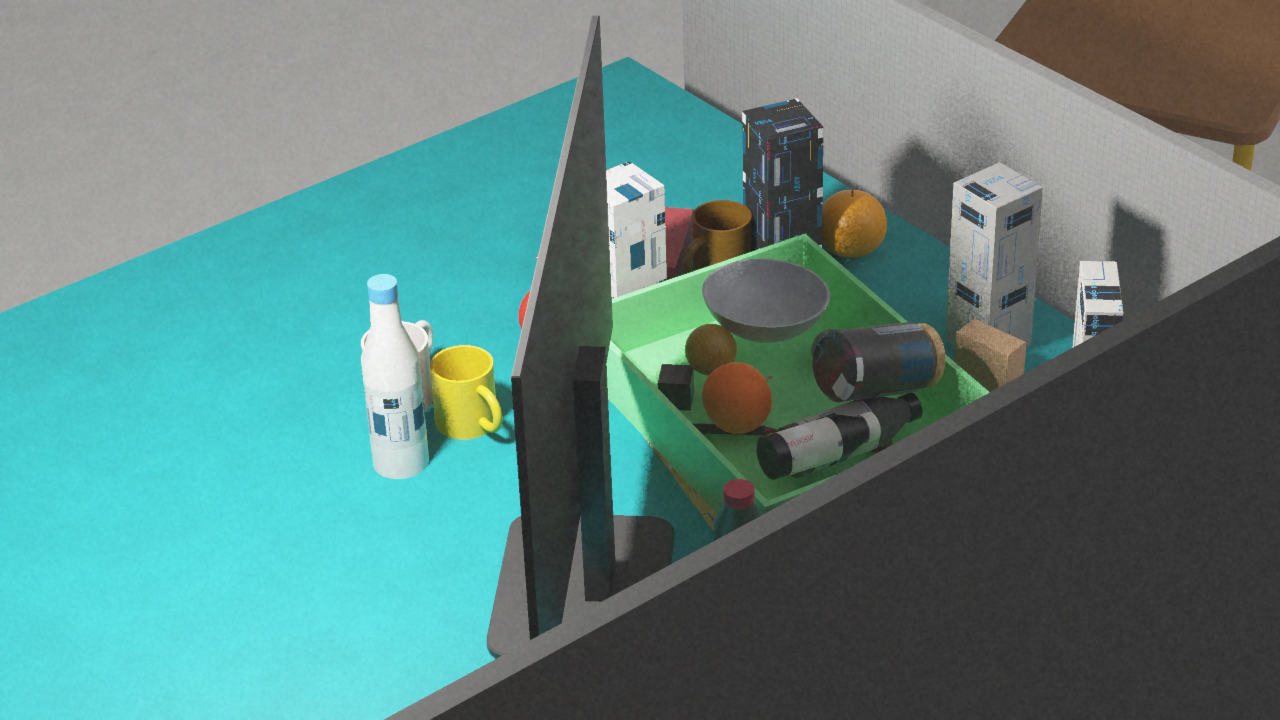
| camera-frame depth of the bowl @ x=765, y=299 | 2.83 m |
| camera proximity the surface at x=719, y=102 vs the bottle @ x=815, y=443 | The bottle @ x=815, y=443 |
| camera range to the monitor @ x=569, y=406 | 2.33 m |
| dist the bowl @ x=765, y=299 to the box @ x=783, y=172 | 0.15 m |
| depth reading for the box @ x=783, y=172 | 2.86 m |
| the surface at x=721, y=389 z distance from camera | 2.65 m |
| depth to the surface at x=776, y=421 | 2.73 m |
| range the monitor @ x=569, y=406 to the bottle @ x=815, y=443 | 0.34 m |
